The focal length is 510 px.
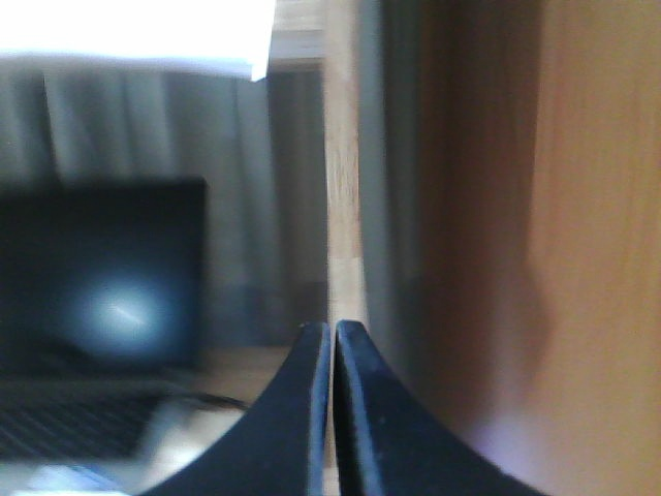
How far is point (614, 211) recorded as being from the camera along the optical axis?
286 millimetres

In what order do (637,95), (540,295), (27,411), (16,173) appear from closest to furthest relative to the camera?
(637,95) → (540,295) → (27,411) → (16,173)

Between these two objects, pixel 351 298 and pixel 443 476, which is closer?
pixel 443 476

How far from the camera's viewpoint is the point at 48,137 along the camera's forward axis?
0.65 m

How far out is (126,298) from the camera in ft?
1.83

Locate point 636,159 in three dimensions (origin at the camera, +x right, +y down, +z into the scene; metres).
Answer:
(0.161, -0.037, 0.270)

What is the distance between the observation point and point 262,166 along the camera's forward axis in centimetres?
65.7

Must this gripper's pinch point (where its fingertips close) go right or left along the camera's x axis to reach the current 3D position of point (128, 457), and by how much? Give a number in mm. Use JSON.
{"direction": "left", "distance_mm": 161}

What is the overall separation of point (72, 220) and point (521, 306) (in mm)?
477

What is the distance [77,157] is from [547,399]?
1.931 feet

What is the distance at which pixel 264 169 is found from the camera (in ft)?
2.16

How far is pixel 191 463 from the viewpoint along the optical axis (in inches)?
2.54

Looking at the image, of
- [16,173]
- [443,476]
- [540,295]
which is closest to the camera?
[443,476]

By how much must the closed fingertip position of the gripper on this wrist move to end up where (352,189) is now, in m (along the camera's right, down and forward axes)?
(0.013, -0.053, 0.165)

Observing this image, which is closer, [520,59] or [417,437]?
[417,437]

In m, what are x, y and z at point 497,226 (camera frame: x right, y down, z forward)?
(0.142, -0.003, 0.435)

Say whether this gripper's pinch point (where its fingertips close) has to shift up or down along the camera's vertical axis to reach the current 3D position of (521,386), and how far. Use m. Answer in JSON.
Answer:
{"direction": "down", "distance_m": 0.105}

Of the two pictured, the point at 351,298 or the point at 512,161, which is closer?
the point at 351,298

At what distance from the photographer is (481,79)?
0.45m

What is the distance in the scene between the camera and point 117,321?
1.809 feet

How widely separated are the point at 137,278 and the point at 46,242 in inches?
4.36

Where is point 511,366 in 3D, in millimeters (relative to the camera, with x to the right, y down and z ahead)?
(159, 120, 448)

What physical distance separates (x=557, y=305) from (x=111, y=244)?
0.46 metres

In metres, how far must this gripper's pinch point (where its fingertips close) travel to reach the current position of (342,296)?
0.18

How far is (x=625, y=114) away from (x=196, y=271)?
1.435ft

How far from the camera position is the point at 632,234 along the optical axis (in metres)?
0.27

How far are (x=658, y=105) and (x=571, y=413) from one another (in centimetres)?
20.8
